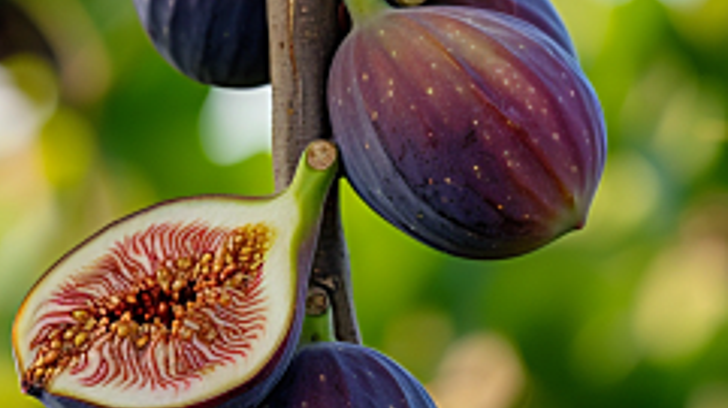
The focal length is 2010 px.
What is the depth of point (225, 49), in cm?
38.9
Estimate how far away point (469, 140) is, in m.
0.324
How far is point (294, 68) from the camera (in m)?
0.352
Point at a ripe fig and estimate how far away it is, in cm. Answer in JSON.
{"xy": [173, 312], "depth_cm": 34.0}
